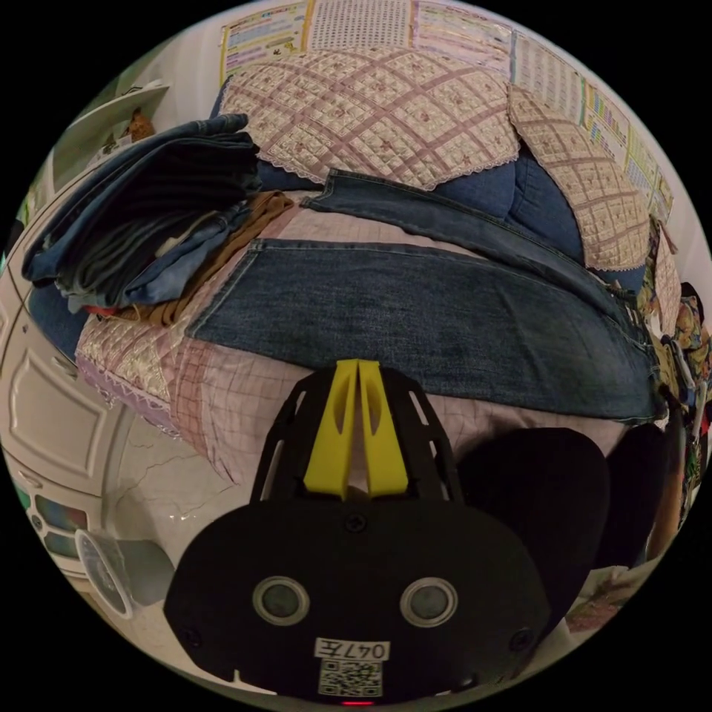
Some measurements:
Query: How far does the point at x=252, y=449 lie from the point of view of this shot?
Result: 32.8 cm
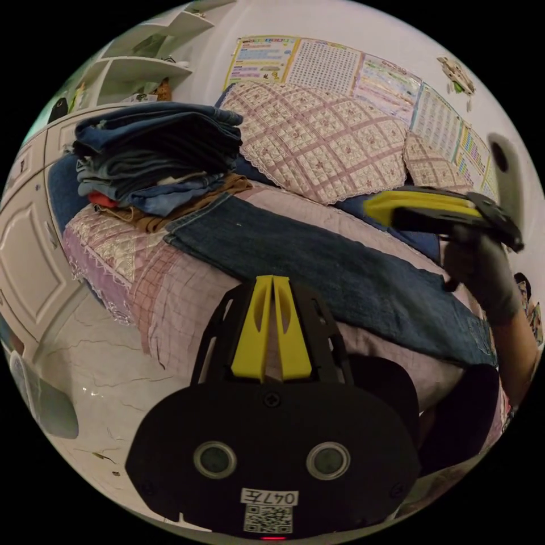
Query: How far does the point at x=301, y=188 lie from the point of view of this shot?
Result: 106.7 cm
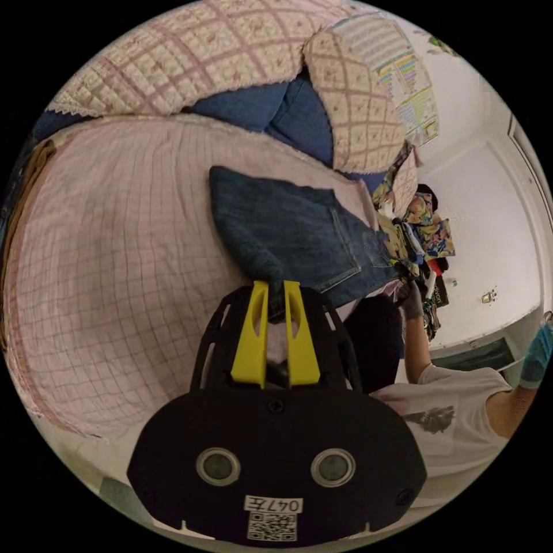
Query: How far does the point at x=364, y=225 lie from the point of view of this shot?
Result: 107.8 cm
